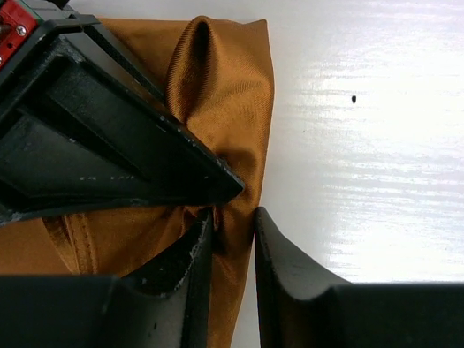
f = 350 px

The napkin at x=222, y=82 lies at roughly 138 mm from the camera.
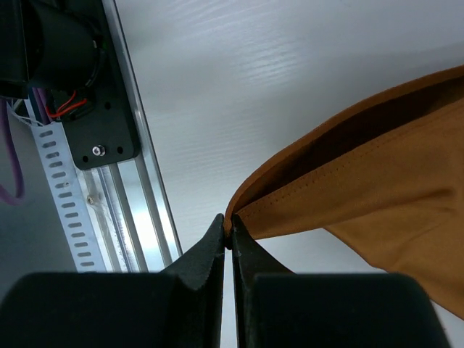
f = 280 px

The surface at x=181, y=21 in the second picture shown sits 227 mm from the camera.
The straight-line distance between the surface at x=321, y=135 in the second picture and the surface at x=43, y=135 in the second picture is 264 mm.
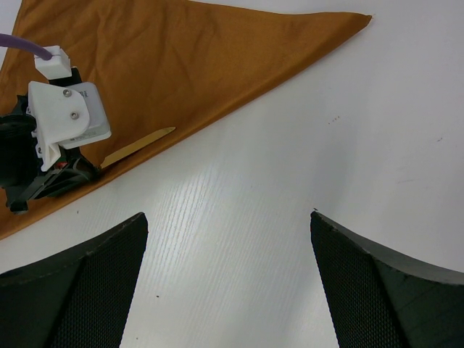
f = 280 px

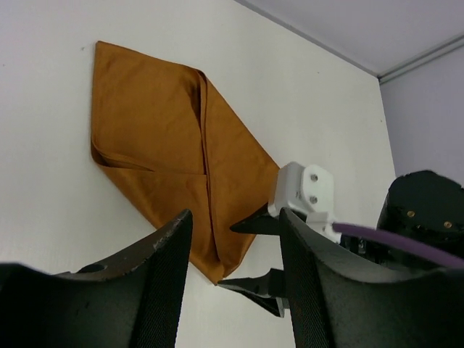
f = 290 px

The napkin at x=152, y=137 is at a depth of 384 mm.
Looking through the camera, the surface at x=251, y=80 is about 521 mm away.
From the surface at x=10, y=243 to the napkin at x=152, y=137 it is 193 mm.
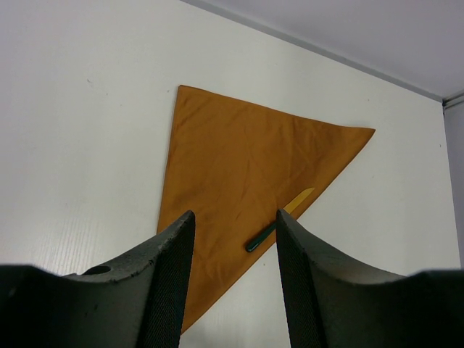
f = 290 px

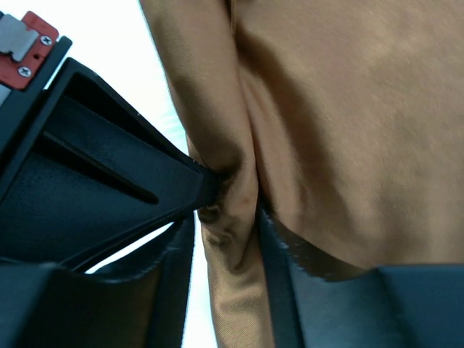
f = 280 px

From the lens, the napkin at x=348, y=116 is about 124 mm away.
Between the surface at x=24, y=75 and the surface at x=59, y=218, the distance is 43 mm.
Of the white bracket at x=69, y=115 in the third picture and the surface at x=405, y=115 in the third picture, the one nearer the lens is the white bracket at x=69, y=115 in the third picture.
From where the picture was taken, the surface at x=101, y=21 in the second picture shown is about 234 mm away.
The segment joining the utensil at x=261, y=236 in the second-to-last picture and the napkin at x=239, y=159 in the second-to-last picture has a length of 150 mm.
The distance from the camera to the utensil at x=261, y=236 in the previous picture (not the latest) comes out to 518 mm.
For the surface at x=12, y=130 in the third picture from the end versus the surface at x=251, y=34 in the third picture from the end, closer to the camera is the surface at x=12, y=130 in the third picture from the end.
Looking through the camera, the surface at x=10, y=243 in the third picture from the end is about 275 mm away.
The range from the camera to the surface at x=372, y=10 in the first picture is 139 mm.
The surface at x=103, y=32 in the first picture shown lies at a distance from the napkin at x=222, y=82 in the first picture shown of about 49 mm.
